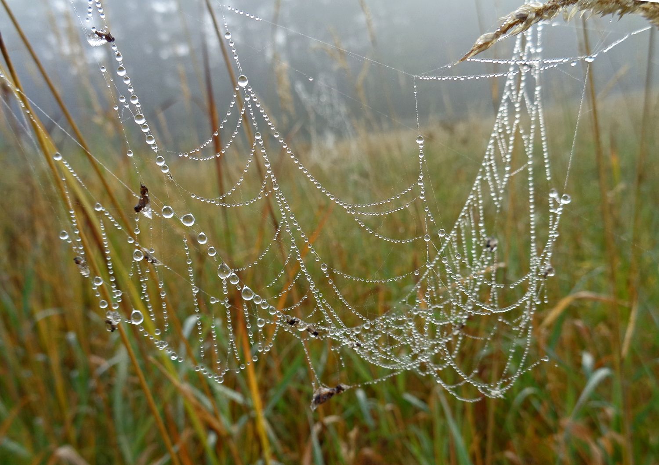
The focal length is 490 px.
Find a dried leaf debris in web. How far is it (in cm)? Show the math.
Pixel: (326, 394)
Edges: (311, 403), (345, 384)
Span in pixels = √((345 − 311)² + (403 − 384)²) = 39 px
True span ≈ 1.2 cm
Depth = focal length × true span ÷ span in pixels = 490 × 1.2 ÷ 39 = 15.1 cm
